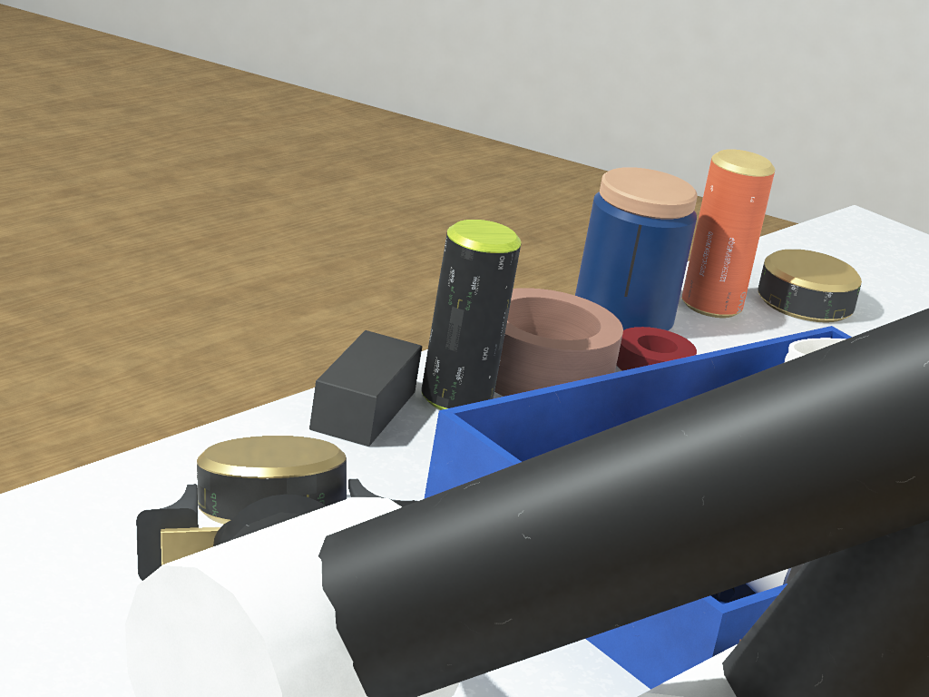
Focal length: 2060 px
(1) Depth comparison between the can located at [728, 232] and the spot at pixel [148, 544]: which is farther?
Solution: the can located at [728, 232]
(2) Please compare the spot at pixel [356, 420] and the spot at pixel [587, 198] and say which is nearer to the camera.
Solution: the spot at pixel [356, 420]
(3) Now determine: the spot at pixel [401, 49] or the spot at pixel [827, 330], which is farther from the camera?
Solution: the spot at pixel [401, 49]
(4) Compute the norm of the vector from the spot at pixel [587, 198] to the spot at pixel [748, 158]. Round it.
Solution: approx. 2.9 m
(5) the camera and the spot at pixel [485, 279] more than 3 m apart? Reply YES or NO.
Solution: NO
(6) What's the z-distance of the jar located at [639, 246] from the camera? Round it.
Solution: approx. 1.6 m
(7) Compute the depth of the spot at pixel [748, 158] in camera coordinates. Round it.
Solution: approx. 1.7 m
